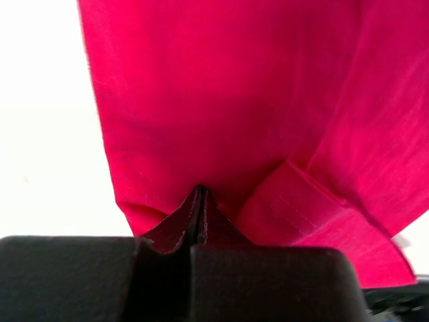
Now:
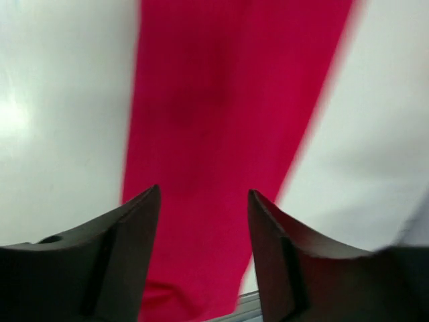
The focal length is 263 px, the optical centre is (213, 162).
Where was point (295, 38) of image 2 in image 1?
out of view
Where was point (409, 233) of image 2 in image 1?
out of view
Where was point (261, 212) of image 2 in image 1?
on the gripper
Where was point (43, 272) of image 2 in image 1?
on the gripper
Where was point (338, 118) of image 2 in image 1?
out of view
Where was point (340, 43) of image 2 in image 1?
out of view
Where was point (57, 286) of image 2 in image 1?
on the gripper
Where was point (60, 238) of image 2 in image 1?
on the gripper
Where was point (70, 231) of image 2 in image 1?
on the gripper
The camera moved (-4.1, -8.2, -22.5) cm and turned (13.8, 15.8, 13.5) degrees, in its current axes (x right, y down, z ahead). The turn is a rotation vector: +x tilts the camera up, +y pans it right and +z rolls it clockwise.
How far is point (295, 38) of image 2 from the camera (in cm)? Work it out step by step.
In image 1: out of view, so can't triangulate
Estimated depth ≈ 24.6 cm
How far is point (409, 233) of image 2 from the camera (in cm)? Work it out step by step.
In image 1: out of view, so can't triangulate
Estimated depth ≈ 63.9 cm
